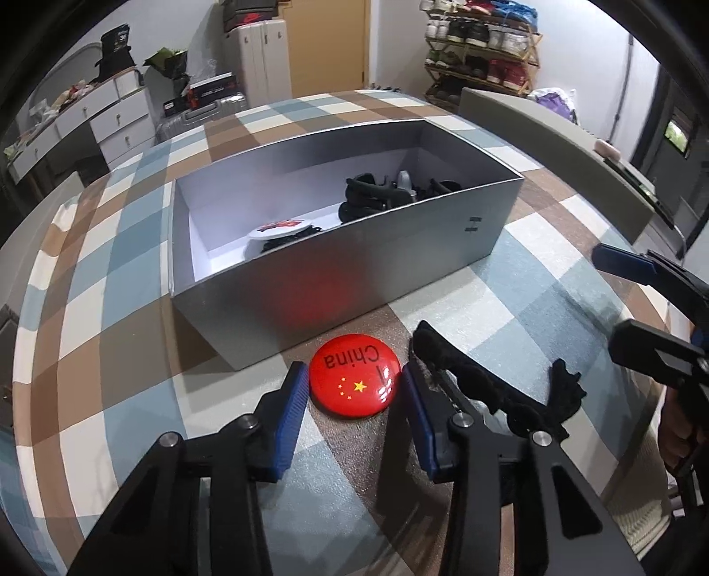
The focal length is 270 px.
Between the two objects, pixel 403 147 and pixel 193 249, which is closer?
pixel 193 249

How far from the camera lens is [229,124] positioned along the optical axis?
34.6 cm

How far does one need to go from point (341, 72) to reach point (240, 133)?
214.5cm

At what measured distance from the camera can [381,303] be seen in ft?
0.476

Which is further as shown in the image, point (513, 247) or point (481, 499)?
point (513, 247)

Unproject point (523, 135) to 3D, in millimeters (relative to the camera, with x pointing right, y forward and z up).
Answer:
(291, 339, 291)

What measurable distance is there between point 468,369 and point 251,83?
1.651 m

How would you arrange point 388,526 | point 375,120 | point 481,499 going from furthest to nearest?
point 375,120
point 388,526
point 481,499

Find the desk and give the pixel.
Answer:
(111, 337)

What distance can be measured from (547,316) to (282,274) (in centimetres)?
16.1

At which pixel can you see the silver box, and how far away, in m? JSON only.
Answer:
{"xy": [355, 284], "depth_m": 0.119}

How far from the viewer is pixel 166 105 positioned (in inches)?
32.74

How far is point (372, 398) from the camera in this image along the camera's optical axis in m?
0.112

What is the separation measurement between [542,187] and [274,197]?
294 mm

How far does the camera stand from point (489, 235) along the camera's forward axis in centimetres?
15.0

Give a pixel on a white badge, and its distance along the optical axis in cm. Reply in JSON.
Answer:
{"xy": [279, 228], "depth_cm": 15.3}

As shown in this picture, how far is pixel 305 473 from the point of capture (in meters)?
0.099

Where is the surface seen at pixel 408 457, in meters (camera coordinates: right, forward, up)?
(0.023, 0.104, -0.067)

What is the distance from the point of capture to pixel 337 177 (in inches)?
7.01

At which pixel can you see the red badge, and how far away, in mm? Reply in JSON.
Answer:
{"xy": [355, 381], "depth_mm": 116}

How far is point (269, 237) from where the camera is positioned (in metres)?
0.148
